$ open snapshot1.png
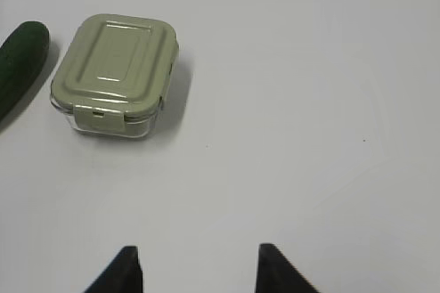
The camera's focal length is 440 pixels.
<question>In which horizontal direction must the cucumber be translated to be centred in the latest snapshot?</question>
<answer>Right.</answer>
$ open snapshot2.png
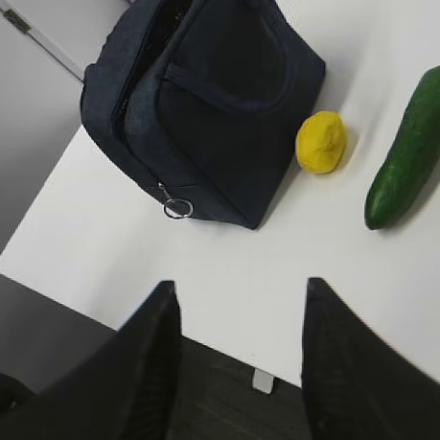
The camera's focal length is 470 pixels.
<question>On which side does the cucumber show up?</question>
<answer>Right.</answer>
